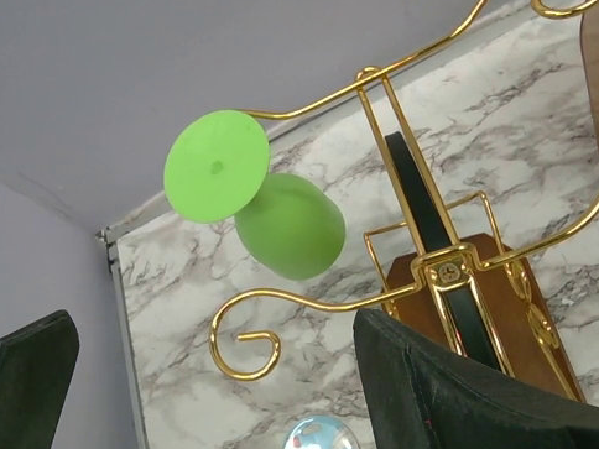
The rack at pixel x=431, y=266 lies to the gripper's right.
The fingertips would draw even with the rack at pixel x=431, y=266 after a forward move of 4.7 centimetres.
